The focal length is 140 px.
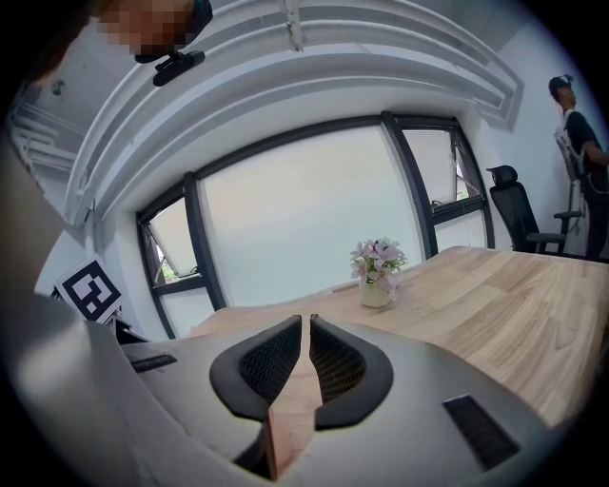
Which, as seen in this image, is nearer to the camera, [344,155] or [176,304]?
[344,155]

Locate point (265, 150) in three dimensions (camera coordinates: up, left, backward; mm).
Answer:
(688, 300, -943)

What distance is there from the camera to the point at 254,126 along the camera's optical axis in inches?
29.15

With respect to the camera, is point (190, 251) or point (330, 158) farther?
point (190, 251)

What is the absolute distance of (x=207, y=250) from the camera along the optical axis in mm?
978

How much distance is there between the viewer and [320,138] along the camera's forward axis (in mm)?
914

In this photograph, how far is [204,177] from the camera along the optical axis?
0.984 metres

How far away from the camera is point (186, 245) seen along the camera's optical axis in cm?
111.4

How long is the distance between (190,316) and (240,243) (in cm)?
88.9

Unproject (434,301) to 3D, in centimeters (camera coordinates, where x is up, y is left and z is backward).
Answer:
(-15.8, -34.4, -28.9)

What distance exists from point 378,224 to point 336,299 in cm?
65.1

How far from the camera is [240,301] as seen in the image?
1.027 meters

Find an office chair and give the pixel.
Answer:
(519,215)

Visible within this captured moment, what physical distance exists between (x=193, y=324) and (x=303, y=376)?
1.419m

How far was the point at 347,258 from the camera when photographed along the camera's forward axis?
94.7 centimetres

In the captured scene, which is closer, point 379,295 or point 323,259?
point 379,295

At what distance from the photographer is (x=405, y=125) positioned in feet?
2.673

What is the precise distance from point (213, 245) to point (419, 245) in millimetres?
1573
